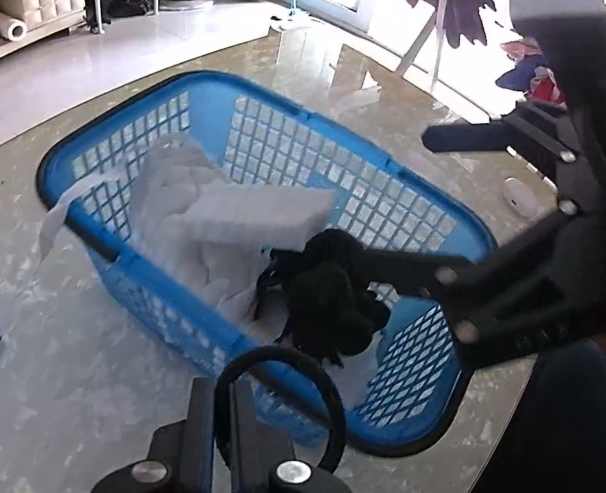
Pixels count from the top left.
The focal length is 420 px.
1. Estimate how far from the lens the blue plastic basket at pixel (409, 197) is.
About 0.284 m
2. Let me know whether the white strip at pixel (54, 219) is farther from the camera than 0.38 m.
No
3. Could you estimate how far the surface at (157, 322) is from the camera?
About 0.254 m
